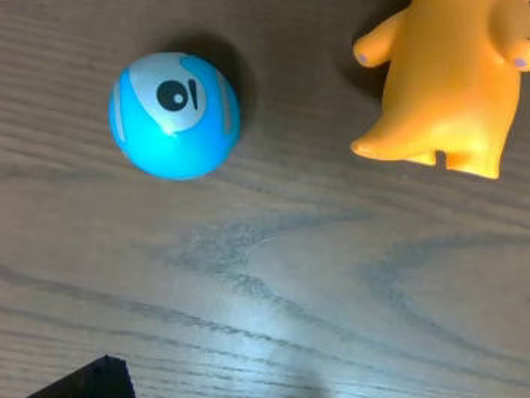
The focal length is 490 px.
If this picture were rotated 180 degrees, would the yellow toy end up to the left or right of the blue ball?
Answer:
left
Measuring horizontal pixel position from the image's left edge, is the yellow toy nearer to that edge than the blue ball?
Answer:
no
